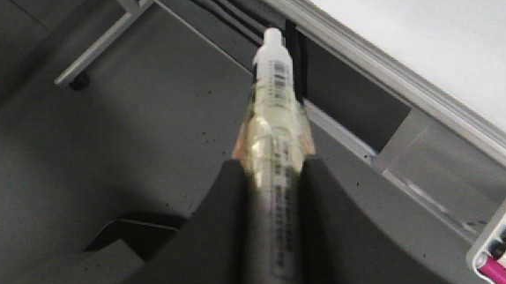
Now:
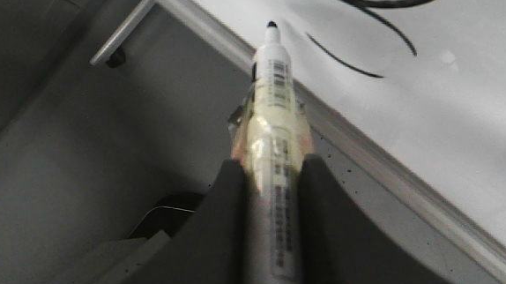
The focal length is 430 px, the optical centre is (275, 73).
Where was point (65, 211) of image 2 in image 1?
[12, 234]
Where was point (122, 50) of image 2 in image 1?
[86, 74]
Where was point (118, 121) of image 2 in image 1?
[77, 142]
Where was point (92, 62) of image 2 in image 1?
[56, 82]
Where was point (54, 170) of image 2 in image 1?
[4, 192]
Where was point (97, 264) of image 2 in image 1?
[52, 269]
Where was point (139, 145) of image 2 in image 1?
[97, 165]
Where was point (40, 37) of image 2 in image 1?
[6, 55]
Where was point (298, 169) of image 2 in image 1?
on the gripper
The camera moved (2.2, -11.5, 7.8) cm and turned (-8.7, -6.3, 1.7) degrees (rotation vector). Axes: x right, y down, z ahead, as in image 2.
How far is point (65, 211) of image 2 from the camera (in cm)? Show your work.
Match in image 1: (12, 234)
Lens distortion: small
Without the rotation = (12, 234) rotated by (8.7, 6.3, -1.7) degrees = (86, 163)
Shift in y = 163 - 211 = -48 px
Pixels from centre = 163 - 73 = 90 px
Depth = (focal length * move down - pixels from centre * move ahead) / shift = (430 * (-11.5) - 90 * 7.8) / (-48) = (-4945 - 702) / (-48) = -5647 / (-48) = 117.6 cm
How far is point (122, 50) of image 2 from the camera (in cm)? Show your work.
Match in image 1: (86, 74)
Lens distortion: small
Without the rotation = (86, 74) rotated by (8.7, 6.3, -1.7) degrees = (138, 14)
Shift in y = 14 - 50 = -36 px
Pixels from centre = 14 - 73 = -59 px
Depth = (focal length * move down - pixels from centre * move ahead) / shift = (430 * (-11.5) - (-59) * 7.8) / (-36) = (-4945 - (-460.2)) / (-36) = -4484.8 / (-36) = 124.6 cm
